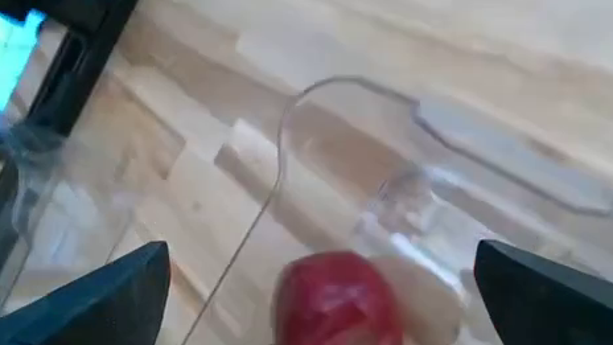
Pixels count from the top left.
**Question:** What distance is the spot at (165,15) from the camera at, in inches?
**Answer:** It's roughly 17.2 in from the lens.

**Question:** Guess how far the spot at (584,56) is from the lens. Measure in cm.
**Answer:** I'd estimate 23.2 cm.

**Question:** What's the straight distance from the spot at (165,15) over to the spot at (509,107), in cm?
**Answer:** My estimate is 34.3 cm.

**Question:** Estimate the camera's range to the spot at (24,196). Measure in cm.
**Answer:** 52.0 cm, roughly.

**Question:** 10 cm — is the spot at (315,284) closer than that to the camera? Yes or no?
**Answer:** No.

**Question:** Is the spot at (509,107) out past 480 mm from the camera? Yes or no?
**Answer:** No.

